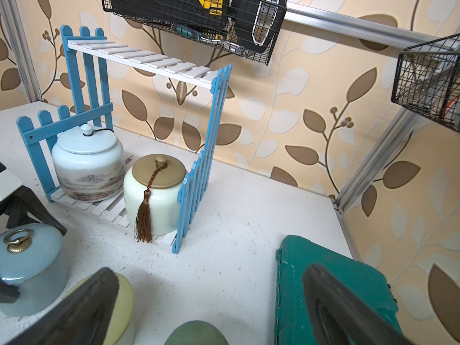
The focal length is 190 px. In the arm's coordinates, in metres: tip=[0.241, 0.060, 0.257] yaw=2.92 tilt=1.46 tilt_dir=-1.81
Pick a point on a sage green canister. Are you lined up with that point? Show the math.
Sage green canister: pixel (21, 258)
Spot straight below the gripper: below the picture
Offset right in the picture ≈ -0.206 m
Offset up in the picture ≈ 0.091 m
Picture right, in the arm's axes = (cos(yaw), sin(yaw)) = (cos(2.92), sin(2.92)) = (-0.976, 0.220)
Picture up, in the arm's axes = (-sin(yaw), cos(yaw)) = (-0.220, -0.976)
Move = offset right · picture right + offset up · picture up = -0.206 · (-0.976, 0.220) + 0.091 · (-0.220, -0.976) = (0.181, -0.134) m
Goal = tip + move = (0.241, 0.060) + (0.181, -0.134) = (0.422, -0.074) m
Distance to move = √(0.181² + (-0.134)²) = 0.225 m
Lined up (within 0.02 m)? 0.225 ≥ 0.02, so no
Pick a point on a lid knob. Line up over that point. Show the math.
Lid knob: pixel (86, 127)
Spot straight below the gripper: below the picture
Offset right in the picture ≈ -0.221 m
Offset up in the picture ≈ 0.295 m
Picture right, in the arm's axes = (cos(yaw), sin(yaw)) = (cos(2.92), sin(2.92)) = (-0.976, 0.220)
Picture up, in the arm's axes = (-sin(yaw), cos(yaw)) = (-0.220, -0.976)
Move = offset right · picture right + offset up · picture up = -0.221 · (-0.976, 0.220) + 0.295 · (-0.220, -0.976) = (0.151, -0.337) m
Goal = tip + move = (0.241, 0.060) + (0.151, -0.337) = (0.392, -0.277) m
Distance to move = √(0.151² + (-0.337)²) = 0.369 m
Lined up already (within 0.02 m)? 0.369 ≥ 0.02, so no
